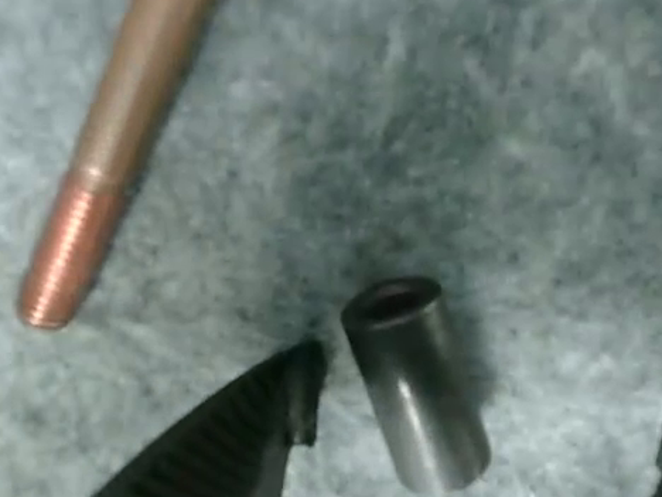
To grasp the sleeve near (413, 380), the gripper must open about 15 millimetres.
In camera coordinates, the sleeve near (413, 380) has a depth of 98 millimetres.
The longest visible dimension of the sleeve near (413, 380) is 36 millimetres.
